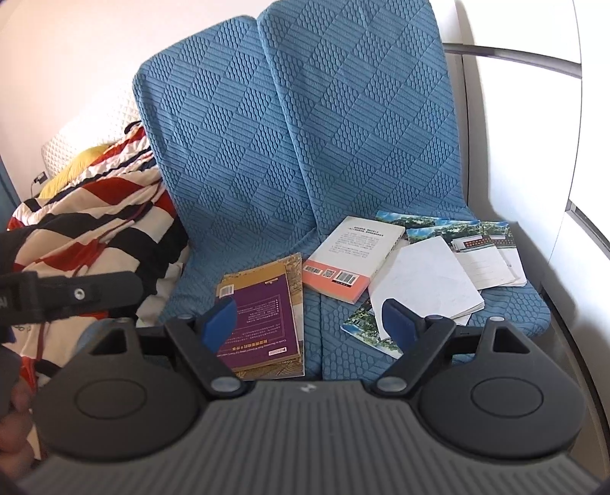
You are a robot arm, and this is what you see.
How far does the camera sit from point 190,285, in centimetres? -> Approx. 63.4 cm
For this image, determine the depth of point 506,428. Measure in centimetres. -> Approx. 3.6 cm
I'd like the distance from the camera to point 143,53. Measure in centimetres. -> Approx. 129.1 cm
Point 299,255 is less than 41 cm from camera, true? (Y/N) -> N
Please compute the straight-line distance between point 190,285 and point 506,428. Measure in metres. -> Approx. 0.685 m
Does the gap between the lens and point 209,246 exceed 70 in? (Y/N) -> N
